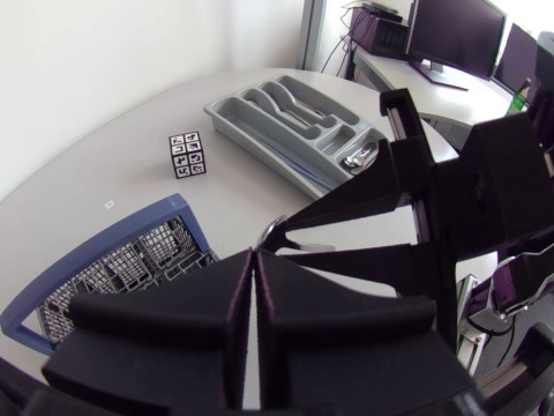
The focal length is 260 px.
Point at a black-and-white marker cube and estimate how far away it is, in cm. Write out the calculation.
Location: (187, 150)
Opposite edges: (183, 134), (191, 174)
Apparent size = √((191 − 183)² + (174 − 134)²) = 41 px
Actual size ≈ 7.8 cm
Depth = focal length × actual size / apparent size = 260 × 7.8 / 41 = 49.5 cm
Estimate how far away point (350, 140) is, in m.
0.530
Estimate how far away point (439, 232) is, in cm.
10.4
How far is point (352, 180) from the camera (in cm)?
13.2
